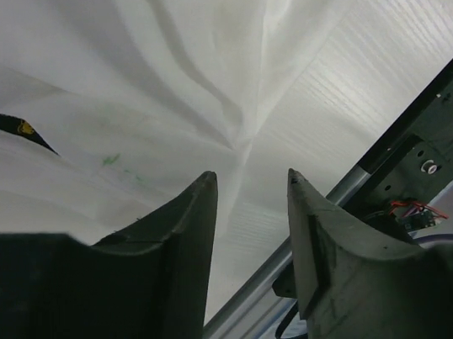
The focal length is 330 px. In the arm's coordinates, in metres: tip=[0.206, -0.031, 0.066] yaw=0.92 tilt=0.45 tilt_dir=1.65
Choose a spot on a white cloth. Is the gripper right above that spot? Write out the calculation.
White cloth: pixel (165, 59)
Where the gripper would land: (220, 122)
Error right in the picture ≈ -0.026 m
Error up in the picture ≈ 0.043 m
Picture right, in the arm's axes = (cos(yaw), sin(yaw)) = (cos(0.92), sin(0.92)) = (0.606, 0.796)
Picture up, in the arm's axes = (-sin(yaw), cos(yaw)) = (-0.796, 0.606)
Move = error right · picture right + error up · picture up = -0.026 · (0.606, 0.796) + 0.043 · (-0.796, 0.606) = (-0.050, 0.005) m
New position = tip + move = (0.206, -0.031) + (-0.050, 0.005) = (0.156, -0.026) m
Distance to move = √((-0.050)² + 0.005²) = 0.050 m
Lined up (within 0.02 m)? 0.050 ≥ 0.02, so no
